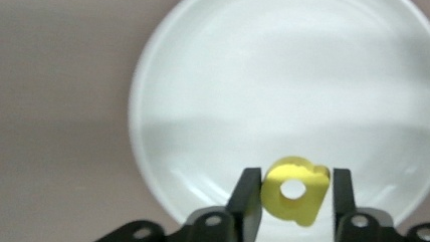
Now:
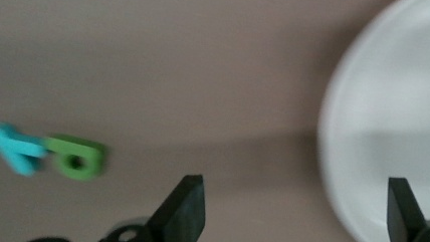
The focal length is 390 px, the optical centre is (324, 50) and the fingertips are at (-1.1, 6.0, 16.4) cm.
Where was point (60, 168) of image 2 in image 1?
out of view
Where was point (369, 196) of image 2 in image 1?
[183, 171]
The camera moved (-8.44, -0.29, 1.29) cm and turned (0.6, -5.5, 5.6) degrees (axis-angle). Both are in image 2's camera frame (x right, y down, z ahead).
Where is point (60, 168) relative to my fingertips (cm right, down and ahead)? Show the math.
Match in image 1: out of view, so can't triangulate
Depth ≈ 24.0 cm
Right of the camera ≈ -16.4 cm
Down from the camera ≈ 7.3 cm
From the fingertips = (right, down, depth) - fingertips = (-16.4, 7.3, 24.0) - (-1.1, 6.0, 16.4) = (-15.3, 1.3, 7.6) cm
Between the fingers? no
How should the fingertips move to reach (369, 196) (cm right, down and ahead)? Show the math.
Match in image 1: (183, 171)
Lens distortion: small
Without the rotation = (183, 171) rotated by (-0.6, 5.5, -5.6) degrees = (236, 183)
Parallax in x = 236 - 369 = -133 px
Pixels from centre = 236 - 324 = -88 px
Depth = (focal length * move right - pixels from centre * move ahead) / parallax = (390 * (-8.44) - (-88) * 1.29) / (-133) = (-3291.6 - (-113.52)) / (-133) = -3178.08 / (-133) = 23.9 cm
Right of the camera = (x - centre x) * depth / focal length = (369 - 324) * 23.9 / 390 = 2.8 cm
Down from the camera = (y - centre y) * depth / focal length = (196 - 50) * 23.9 / 390 = 8.9 cm
From the fingertips = (right, down, depth) - fingertips = (2.8, 8.9, 23.9) - (-1.1, 6.0, 16.4) = (3.9, 2.9, 7.5) cm
Between the fingers? no
